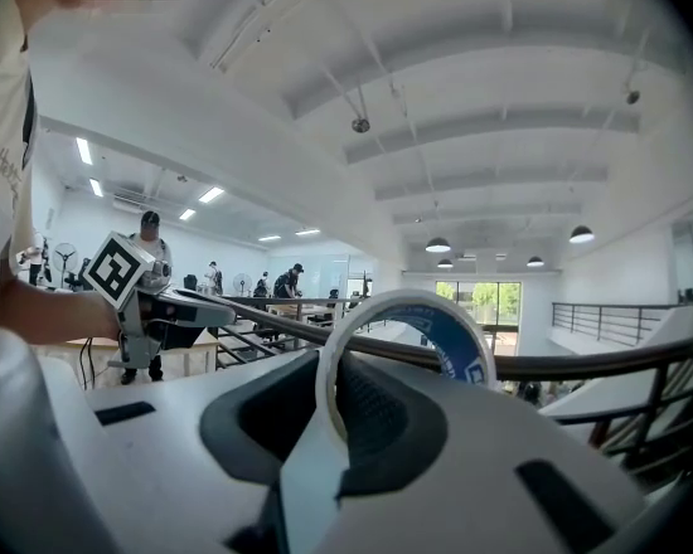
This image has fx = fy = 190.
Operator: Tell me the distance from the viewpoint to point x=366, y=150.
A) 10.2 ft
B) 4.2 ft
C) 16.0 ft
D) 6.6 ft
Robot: A)
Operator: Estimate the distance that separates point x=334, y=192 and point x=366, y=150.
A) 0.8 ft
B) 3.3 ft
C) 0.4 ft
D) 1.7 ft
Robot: B)
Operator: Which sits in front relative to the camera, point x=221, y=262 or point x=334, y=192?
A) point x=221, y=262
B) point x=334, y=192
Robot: B)
